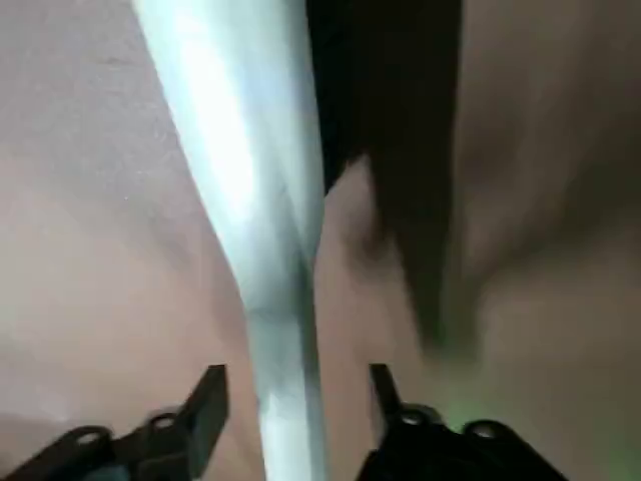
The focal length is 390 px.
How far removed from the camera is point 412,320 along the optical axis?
19.9cm

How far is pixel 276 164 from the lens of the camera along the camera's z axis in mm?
95

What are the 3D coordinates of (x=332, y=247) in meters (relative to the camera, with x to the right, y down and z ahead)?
(0.005, 0.002, 0.181)

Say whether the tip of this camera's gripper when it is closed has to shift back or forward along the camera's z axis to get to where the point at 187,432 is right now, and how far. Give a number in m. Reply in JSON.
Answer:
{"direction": "back", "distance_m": 0.046}

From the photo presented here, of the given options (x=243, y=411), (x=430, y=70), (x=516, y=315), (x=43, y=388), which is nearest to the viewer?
(x=430, y=70)

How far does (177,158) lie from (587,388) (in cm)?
23.5

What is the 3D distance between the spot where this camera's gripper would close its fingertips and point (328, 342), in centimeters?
6.9

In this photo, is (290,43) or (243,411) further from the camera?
(243,411)

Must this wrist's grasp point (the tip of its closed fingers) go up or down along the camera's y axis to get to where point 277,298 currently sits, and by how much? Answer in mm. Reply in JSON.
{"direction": "up", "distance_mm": 39}

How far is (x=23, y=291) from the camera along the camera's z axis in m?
0.258

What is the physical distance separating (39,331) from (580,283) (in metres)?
0.345

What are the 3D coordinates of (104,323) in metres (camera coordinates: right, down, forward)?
(-0.147, 0.055, 0.260)

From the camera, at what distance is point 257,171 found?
0.308ft

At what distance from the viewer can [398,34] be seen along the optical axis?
0.405 feet

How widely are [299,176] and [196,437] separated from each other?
0.274ft

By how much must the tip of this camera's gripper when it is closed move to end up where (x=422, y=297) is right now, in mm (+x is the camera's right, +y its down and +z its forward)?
(57, -28, 33)

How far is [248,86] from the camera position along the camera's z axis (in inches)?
3.33

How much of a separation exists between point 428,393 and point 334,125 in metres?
0.172

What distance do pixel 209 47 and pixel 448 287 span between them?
14.4cm

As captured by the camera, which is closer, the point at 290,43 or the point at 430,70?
the point at 290,43

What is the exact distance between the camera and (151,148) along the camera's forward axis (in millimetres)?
169

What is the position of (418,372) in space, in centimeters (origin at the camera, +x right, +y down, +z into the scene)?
(5.6, 7.5, 22.3)

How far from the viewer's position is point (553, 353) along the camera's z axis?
19.2 cm

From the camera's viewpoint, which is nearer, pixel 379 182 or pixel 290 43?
pixel 290 43

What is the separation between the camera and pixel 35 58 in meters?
0.155

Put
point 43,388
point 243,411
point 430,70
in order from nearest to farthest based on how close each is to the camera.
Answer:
point 430,70 < point 243,411 < point 43,388
